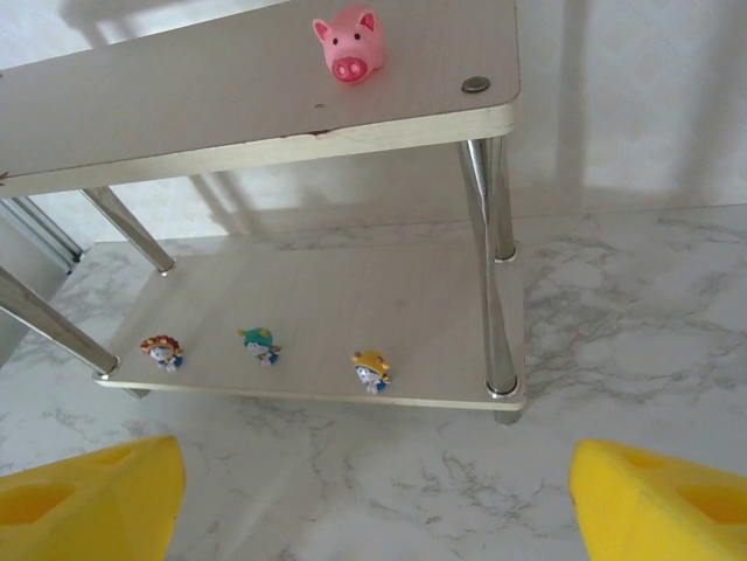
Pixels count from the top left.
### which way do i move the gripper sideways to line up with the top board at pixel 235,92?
Left.

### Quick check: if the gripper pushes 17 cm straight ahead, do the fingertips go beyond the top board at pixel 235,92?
No.

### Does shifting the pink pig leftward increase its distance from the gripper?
Yes.

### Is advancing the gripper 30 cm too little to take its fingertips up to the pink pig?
No.

